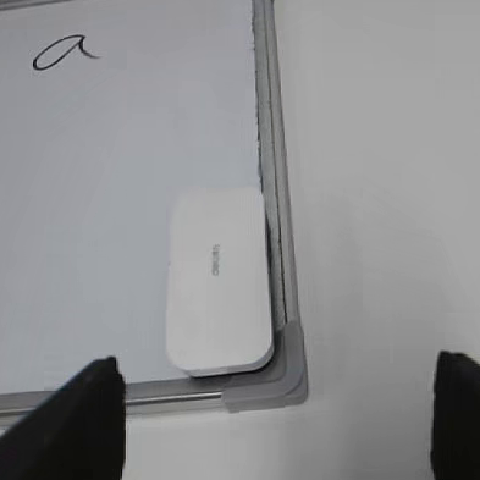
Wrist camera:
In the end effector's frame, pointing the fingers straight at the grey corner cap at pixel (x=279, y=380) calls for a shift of 0.5 cm right and 12.8 cm down.
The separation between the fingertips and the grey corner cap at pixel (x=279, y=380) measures 22.8 cm.
